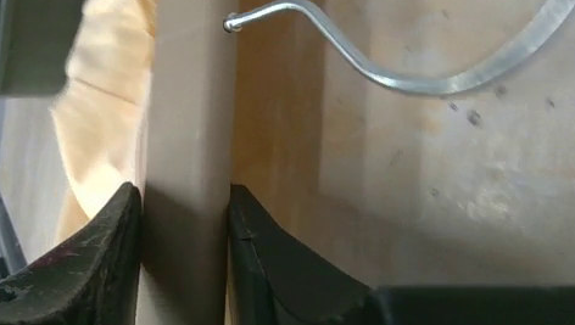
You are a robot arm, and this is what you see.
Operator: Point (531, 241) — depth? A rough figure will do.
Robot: About 0.10 meters
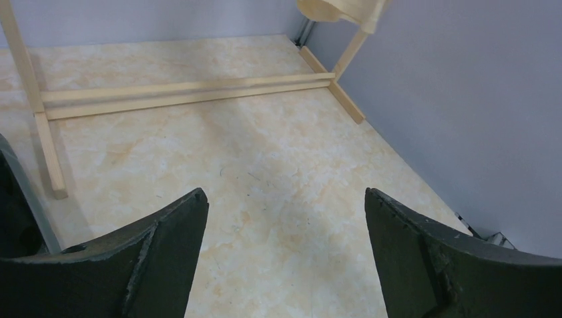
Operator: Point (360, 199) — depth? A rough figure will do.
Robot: About 0.55 meters
